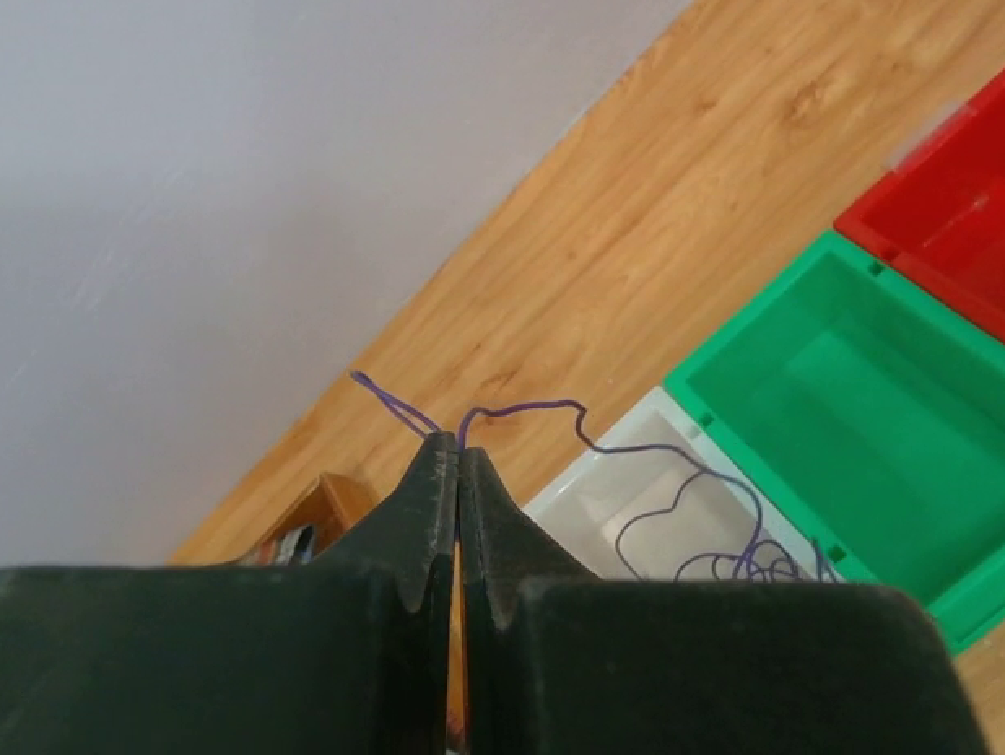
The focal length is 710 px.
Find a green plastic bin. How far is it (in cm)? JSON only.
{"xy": [935, 461], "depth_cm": 37.3}
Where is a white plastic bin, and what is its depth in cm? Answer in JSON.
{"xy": [610, 487], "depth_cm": 42.8}
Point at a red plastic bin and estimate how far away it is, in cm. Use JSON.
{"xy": [999, 218], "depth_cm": 39.2}
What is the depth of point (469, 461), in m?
0.13
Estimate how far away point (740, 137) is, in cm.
50.3
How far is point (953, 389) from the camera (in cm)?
37.5
